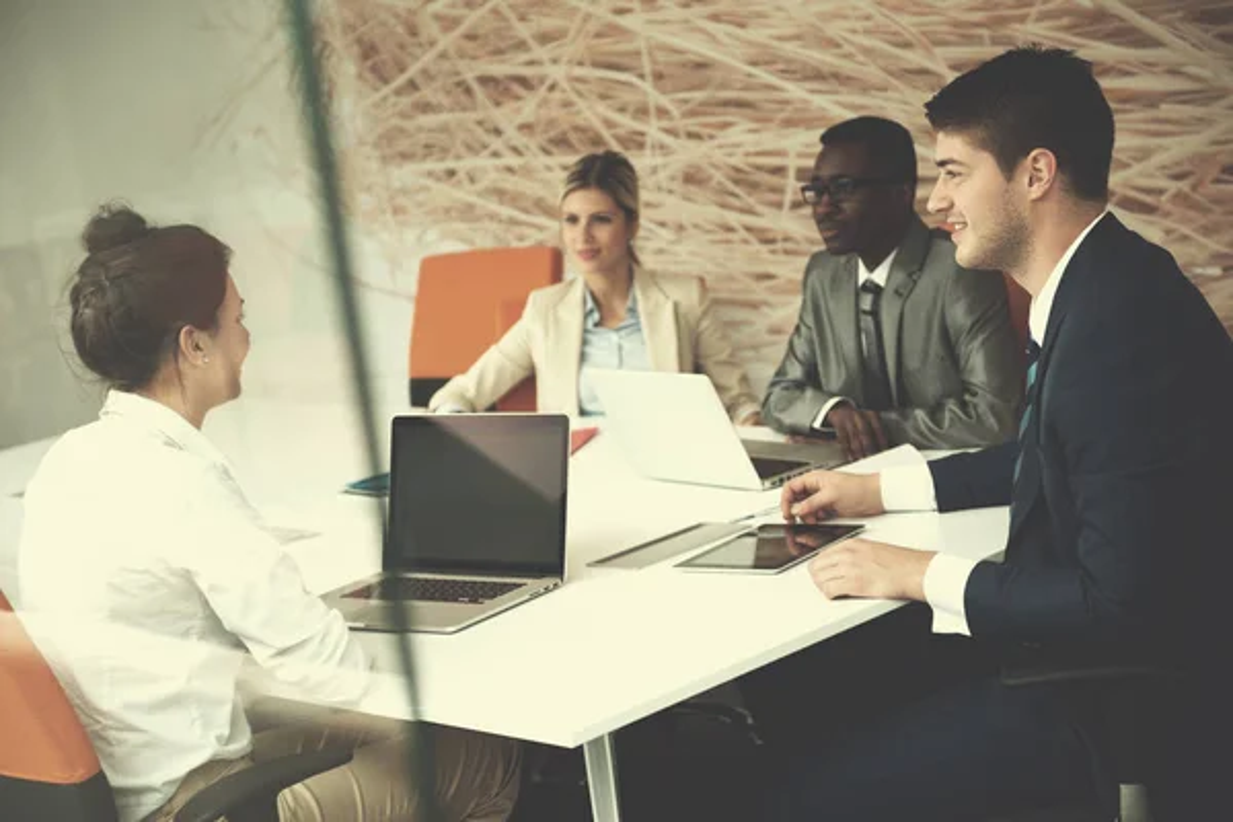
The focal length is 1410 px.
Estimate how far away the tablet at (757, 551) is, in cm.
204.5
